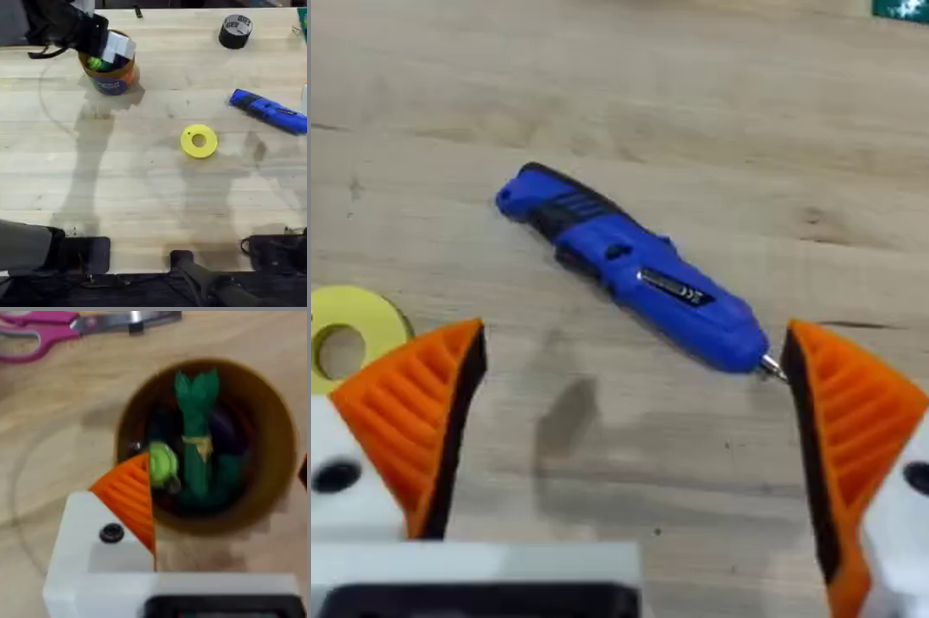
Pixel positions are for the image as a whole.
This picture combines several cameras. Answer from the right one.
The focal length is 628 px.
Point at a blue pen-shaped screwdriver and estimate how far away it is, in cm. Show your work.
Position in the image: (634, 273)
Opposite edges: (623, 304), (669, 240)
Span in pixels = √((669 - 623)² + (304 - 240)²) = 79 px
Actual span ≈ 5.2 cm
Distance = focal length · actual span / span in pixels = 628 · 5.2 / 79 = 41.3 cm
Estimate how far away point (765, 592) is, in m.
0.405
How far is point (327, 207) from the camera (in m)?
0.443
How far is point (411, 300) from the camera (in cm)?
43.2
